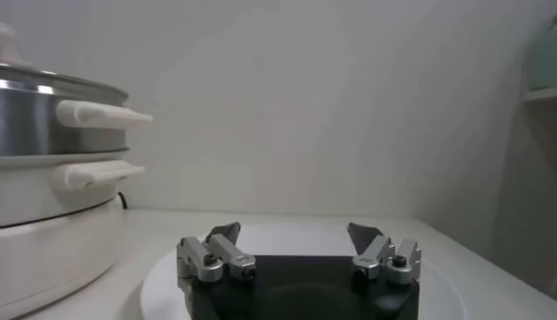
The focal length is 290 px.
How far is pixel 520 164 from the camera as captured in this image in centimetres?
63.0

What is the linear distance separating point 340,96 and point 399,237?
0.302 meters

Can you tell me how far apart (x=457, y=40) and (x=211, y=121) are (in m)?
0.546

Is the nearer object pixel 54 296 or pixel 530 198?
pixel 54 296

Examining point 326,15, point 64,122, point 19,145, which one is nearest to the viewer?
point 19,145

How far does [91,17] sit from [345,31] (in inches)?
20.95

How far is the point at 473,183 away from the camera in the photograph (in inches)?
24.93

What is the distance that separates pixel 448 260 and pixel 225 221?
39.1 centimetres

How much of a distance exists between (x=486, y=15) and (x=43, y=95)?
760 millimetres

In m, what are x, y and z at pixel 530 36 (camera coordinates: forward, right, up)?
(0.596, 0.524, 0.262)

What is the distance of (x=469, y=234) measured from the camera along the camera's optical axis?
64.7 centimetres

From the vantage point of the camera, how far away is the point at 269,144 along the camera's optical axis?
0.613 m

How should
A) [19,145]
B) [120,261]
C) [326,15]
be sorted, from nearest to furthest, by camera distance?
[19,145] → [120,261] → [326,15]

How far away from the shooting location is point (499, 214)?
2.108 feet

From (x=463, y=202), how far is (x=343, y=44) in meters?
0.440

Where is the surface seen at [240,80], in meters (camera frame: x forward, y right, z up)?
(0.596, -0.086, 0.169)

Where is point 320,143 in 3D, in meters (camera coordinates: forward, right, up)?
(0.615, 0.084, 0.039)

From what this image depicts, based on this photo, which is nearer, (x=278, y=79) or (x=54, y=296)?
(x=54, y=296)

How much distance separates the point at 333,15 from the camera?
58.0 centimetres

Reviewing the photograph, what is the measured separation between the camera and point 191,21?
59.0 cm

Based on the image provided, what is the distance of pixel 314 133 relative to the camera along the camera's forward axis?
24.09 inches

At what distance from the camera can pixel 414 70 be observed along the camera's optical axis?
1.968ft

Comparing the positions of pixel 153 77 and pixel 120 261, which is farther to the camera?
pixel 153 77
